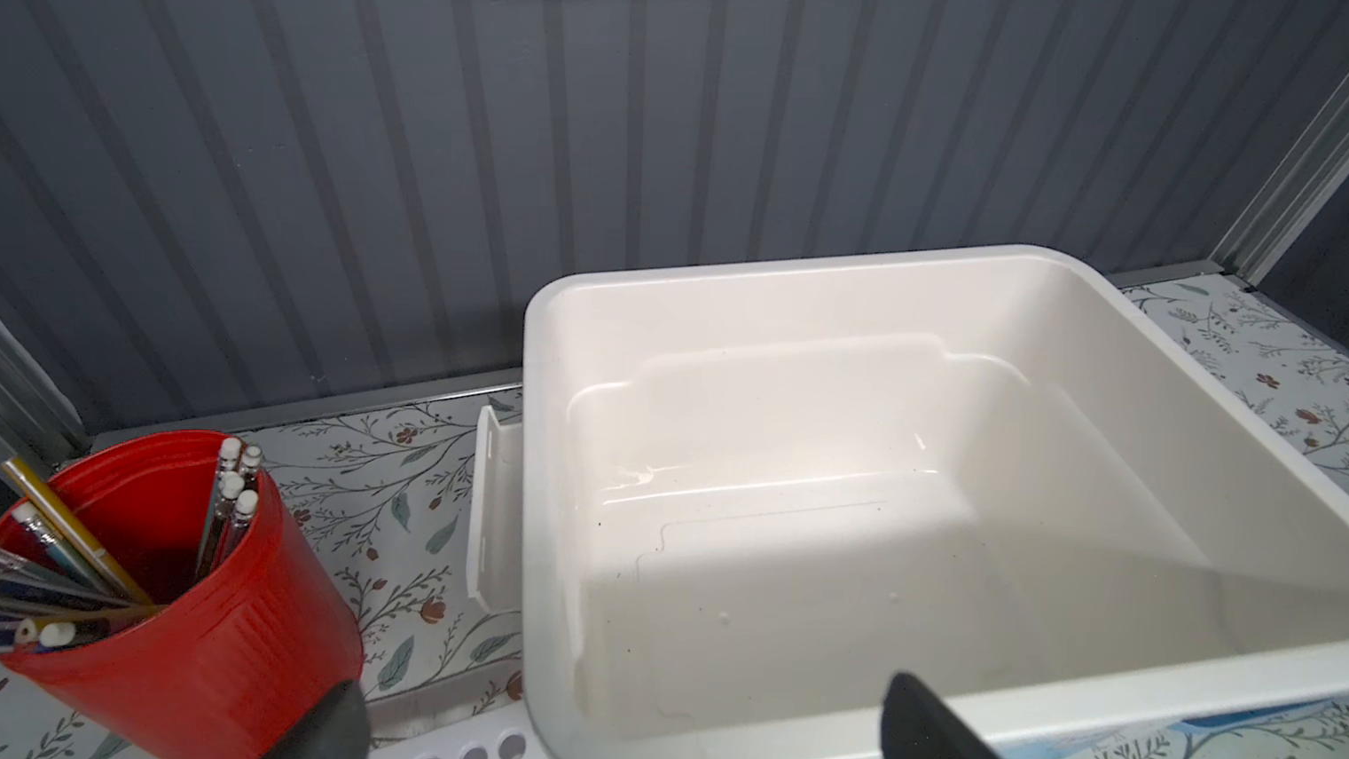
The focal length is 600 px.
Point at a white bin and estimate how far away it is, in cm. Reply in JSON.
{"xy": [866, 467], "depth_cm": 44.3}
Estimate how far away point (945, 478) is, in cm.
44.4
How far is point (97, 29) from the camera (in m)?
0.340
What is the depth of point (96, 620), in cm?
21.6
